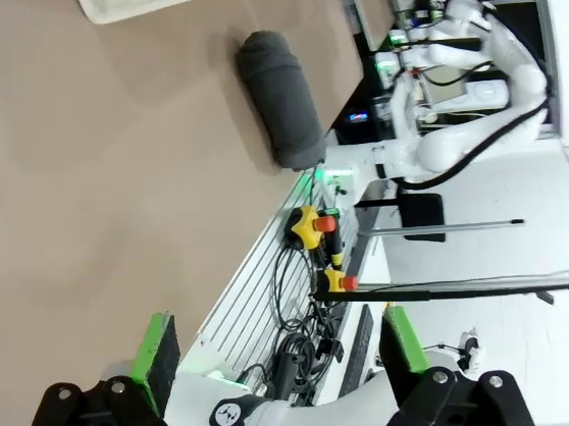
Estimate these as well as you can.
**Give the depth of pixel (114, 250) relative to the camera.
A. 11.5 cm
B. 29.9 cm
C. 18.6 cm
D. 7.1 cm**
B

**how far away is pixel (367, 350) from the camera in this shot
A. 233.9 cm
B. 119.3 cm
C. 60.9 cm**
B

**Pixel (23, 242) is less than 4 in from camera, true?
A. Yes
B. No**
B

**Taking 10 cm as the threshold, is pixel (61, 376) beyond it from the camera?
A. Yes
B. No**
A

